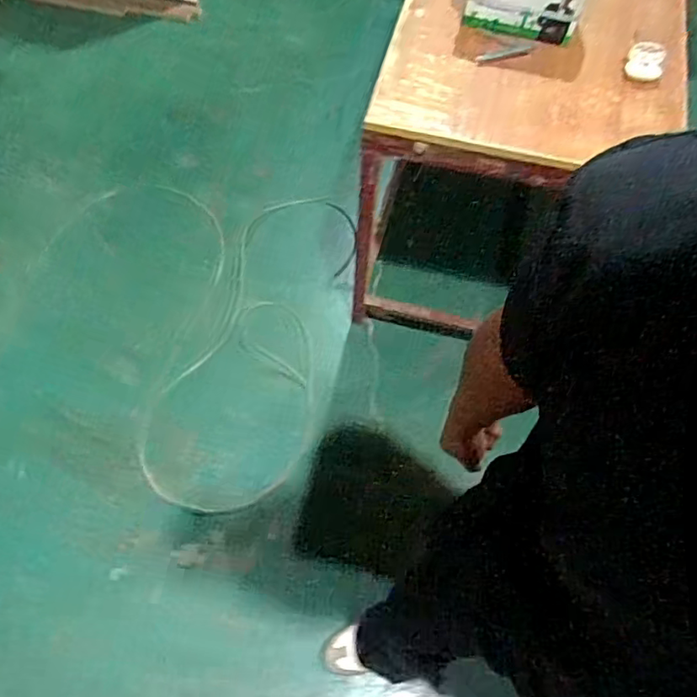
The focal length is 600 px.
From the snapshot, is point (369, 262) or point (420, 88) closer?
point (420, 88)

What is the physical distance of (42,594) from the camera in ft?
5.029

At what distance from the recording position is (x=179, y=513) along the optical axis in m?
1.627

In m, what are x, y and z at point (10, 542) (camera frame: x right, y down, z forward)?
(-0.911, 0.523, 1.614)

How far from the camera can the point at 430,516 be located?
5.274 ft

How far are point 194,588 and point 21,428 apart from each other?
68.2 cm

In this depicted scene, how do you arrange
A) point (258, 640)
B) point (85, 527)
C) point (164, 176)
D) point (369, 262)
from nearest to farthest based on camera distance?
point (258, 640), point (85, 527), point (369, 262), point (164, 176)

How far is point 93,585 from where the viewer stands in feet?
5.086

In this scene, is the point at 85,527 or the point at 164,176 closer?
the point at 85,527

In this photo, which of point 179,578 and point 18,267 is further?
point 18,267

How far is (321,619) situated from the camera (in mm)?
1491

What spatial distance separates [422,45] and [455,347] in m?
0.912

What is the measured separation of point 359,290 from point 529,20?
3.046 feet

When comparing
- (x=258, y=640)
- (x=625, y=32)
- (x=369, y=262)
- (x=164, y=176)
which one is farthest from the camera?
(x=164, y=176)

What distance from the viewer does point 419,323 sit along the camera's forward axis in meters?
1.898

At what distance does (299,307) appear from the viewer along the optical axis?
1897 millimetres

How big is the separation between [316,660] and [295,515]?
36.7cm

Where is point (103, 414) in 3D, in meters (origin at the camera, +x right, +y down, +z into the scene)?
(-0.719, 0.194, 1.755)

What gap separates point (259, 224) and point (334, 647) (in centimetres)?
129.6

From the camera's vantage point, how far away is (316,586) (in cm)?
153.6

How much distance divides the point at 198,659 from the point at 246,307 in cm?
98.3

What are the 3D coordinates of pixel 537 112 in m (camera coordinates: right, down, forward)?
(0.364, -0.455, 1.154)

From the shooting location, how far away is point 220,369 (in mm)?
1824
